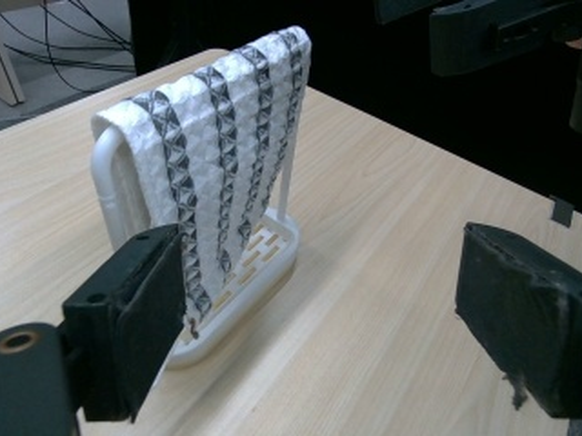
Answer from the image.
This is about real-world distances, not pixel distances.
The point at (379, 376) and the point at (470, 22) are 24.8 cm apart.
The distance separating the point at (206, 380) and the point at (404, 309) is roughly 17.4 cm.
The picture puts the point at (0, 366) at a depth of 5.4 cm.
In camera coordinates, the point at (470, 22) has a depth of 13.3 cm.
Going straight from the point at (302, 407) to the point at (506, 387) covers 16.1 cm.
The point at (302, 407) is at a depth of 27.4 cm.
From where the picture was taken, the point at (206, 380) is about 27.9 cm away.
